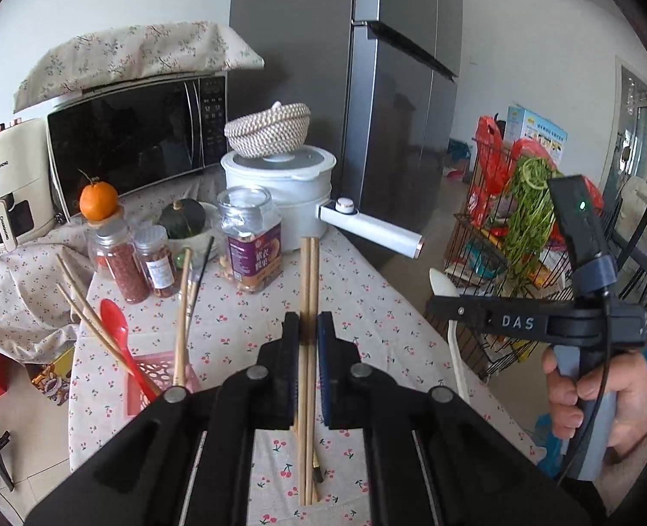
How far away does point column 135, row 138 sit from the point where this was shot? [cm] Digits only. 42.1
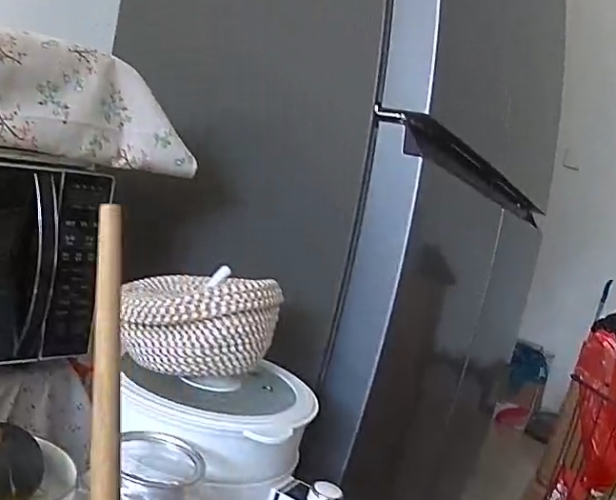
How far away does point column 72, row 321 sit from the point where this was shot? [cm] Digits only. 67.9
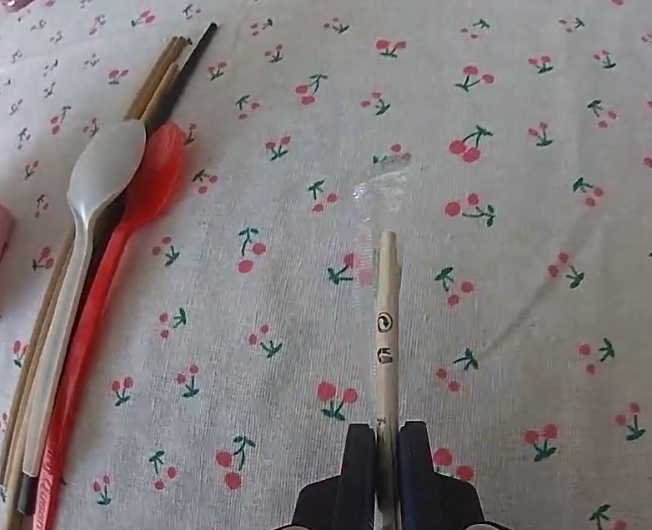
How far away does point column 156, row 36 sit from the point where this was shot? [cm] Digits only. 25.8
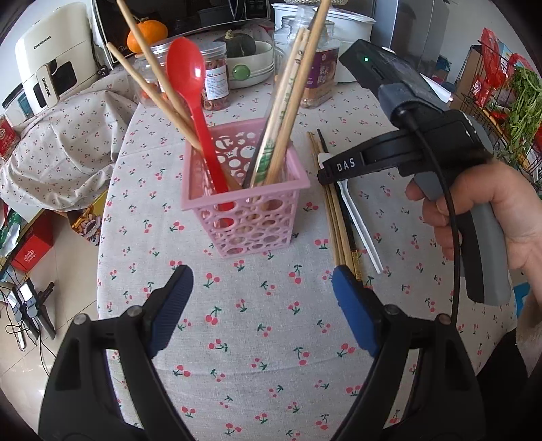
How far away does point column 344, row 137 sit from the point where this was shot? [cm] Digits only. 28.8
